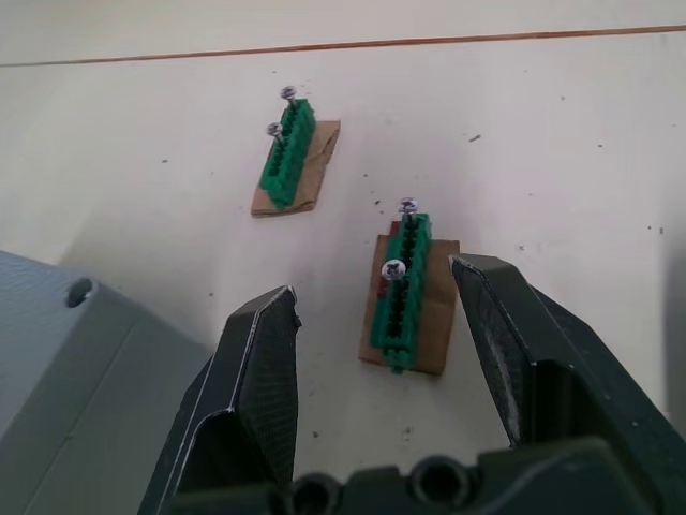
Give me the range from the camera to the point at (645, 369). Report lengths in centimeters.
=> 10.8
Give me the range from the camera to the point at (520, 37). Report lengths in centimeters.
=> 18.5
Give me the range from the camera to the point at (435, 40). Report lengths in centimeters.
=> 19.4
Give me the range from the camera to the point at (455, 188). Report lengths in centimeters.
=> 14.8
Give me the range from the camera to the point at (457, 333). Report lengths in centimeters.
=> 12.0
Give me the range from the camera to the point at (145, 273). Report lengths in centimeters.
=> 15.3
